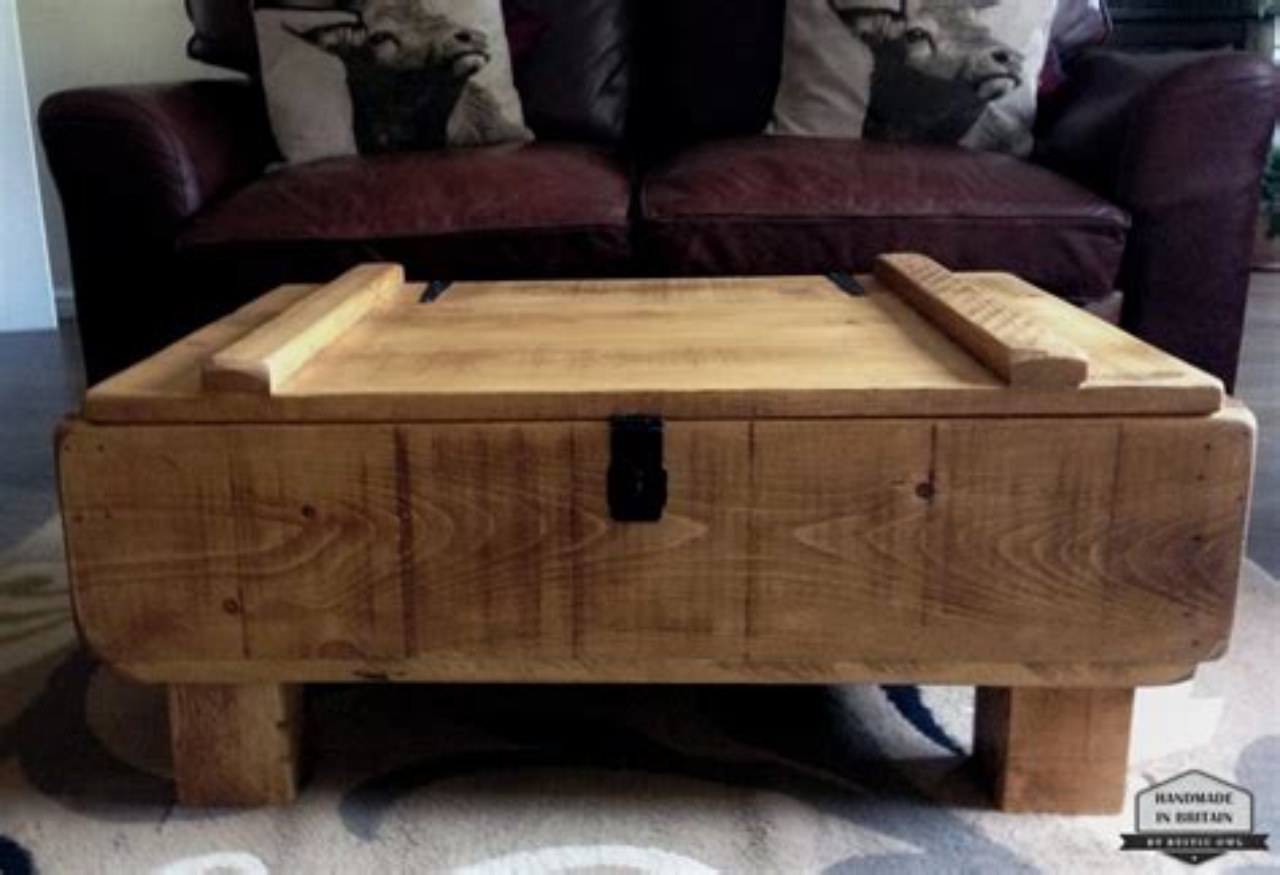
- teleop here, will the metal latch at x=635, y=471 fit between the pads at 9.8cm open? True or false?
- True
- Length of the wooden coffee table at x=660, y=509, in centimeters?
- 96.1cm
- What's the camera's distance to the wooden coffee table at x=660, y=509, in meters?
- 1.569m
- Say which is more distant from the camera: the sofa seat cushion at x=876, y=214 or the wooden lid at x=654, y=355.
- The sofa seat cushion
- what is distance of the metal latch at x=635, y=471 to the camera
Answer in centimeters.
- 155.1cm
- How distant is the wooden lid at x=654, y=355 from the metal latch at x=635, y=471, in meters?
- 0.160m
